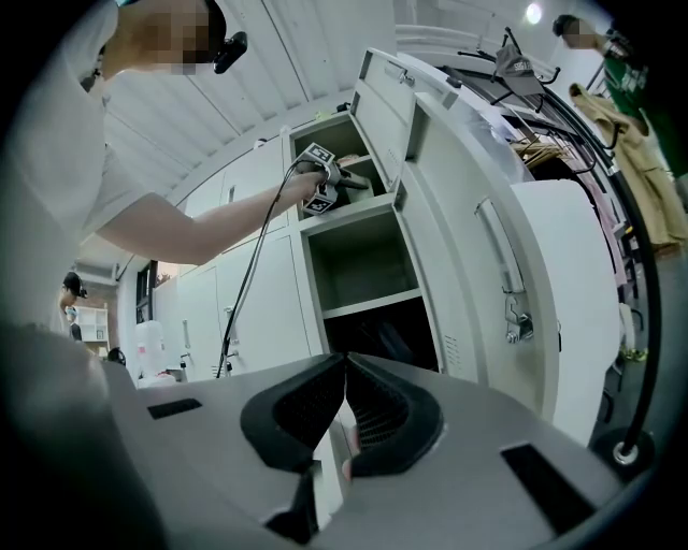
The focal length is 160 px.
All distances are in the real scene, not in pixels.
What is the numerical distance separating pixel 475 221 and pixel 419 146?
0.480 feet

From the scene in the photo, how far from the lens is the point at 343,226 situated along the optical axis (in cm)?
41.6

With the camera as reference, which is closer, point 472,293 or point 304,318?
point 472,293

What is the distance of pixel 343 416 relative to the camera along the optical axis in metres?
0.296

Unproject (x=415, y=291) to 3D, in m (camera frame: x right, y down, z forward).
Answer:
(0.167, 0.040, 0.364)

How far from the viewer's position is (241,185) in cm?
49.3

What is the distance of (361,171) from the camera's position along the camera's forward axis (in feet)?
1.683

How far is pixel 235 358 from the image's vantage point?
373mm

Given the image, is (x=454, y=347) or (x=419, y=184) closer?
(x=419, y=184)

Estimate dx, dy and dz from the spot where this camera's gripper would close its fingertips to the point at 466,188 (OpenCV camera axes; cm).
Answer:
(13.8, -14.6, 3.3)

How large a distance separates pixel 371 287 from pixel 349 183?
46.7 cm

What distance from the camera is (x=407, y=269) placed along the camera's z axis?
0.613m

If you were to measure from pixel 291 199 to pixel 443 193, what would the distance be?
0.279 metres

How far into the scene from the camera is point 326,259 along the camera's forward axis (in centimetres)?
65.4

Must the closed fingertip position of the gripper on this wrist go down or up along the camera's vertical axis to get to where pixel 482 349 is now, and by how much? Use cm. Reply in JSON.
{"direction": "down", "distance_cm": 4.3}

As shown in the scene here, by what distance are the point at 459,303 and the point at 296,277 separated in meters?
0.334

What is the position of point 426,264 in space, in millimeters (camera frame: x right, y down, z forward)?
(164, -20, 307)

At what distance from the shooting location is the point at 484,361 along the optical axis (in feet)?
0.511

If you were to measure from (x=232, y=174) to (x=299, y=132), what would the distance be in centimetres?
31.4

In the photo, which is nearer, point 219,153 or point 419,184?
point 419,184

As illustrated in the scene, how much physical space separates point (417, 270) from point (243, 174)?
2.224 ft

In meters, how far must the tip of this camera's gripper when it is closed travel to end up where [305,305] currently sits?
0.271

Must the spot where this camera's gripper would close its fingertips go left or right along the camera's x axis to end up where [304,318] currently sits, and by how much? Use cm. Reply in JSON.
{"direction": "left", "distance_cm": 8.4}

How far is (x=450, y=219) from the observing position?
187mm

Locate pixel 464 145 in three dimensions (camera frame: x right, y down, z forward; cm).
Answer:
(11.9, -12.7, 11.3)

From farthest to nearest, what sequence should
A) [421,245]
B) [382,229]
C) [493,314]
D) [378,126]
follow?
1. [382,229]
2. [378,126]
3. [421,245]
4. [493,314]

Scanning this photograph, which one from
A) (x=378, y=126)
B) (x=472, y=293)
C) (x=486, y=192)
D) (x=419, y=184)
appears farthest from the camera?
(x=378, y=126)
